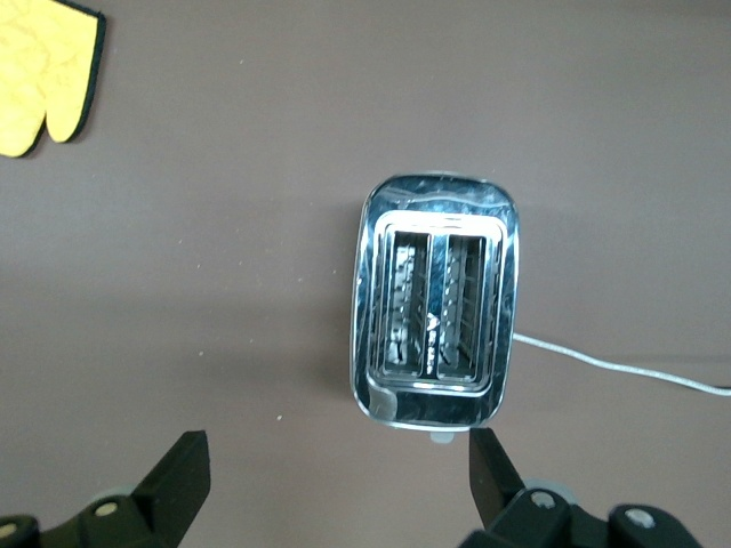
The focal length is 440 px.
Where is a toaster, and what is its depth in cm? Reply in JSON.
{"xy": [436, 299], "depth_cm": 41.8}
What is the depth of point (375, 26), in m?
0.587
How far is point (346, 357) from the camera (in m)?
0.610
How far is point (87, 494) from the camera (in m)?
0.636
